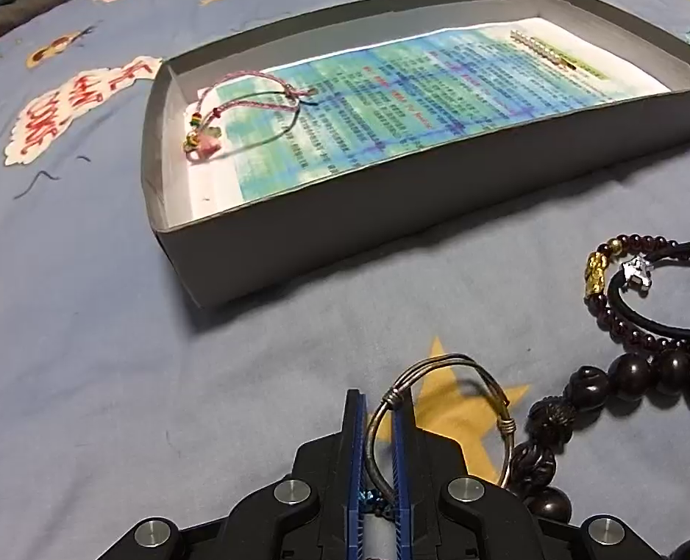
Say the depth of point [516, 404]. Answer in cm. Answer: 12.0 cm from the camera.
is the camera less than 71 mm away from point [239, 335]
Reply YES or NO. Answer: NO
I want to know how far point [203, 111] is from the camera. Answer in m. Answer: Point [203, 111] sits about 0.254 m away.
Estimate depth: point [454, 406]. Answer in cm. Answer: I'd say 12.3 cm.
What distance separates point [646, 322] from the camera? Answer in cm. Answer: That's 12.2 cm.
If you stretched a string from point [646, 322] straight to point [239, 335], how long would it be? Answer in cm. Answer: Somewhere around 13.3 cm.
